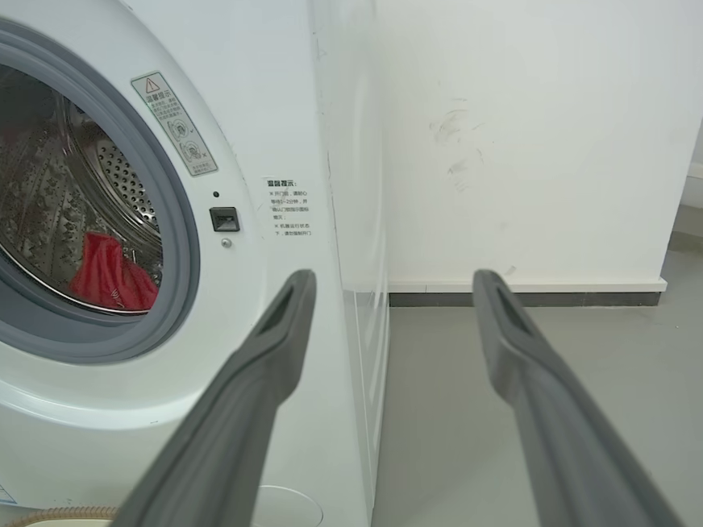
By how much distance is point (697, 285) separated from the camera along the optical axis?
0.989 m

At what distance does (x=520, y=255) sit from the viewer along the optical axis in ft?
3.093

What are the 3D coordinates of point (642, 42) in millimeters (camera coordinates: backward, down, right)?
(-708, -434, 568)

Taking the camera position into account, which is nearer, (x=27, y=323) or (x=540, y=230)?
(x=27, y=323)

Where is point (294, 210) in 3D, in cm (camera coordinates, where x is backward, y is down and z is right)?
(-32.0, -4.2, -4.4)

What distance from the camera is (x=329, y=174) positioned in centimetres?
30.6

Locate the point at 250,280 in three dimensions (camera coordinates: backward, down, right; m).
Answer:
(-0.379, 0.016, -0.093)

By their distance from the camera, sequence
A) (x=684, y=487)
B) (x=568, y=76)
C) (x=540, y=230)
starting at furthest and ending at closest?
(x=540, y=230) → (x=568, y=76) → (x=684, y=487)

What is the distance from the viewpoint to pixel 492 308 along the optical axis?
9.4 cm

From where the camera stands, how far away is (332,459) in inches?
18.12

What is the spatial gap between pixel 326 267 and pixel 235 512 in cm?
27.9

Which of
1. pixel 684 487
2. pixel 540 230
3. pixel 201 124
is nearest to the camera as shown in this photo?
pixel 201 124

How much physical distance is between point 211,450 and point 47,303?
581 millimetres

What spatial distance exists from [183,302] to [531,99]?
29.95 inches

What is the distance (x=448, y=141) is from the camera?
2.808 ft

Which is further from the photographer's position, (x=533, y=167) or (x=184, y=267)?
(x=533, y=167)

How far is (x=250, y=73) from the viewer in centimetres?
27.8

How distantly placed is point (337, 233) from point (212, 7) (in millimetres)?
175

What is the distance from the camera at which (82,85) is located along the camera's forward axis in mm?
319

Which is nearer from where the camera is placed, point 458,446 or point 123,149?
point 123,149

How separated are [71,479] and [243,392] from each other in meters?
0.651

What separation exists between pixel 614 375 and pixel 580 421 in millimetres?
877

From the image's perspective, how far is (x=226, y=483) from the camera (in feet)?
0.212
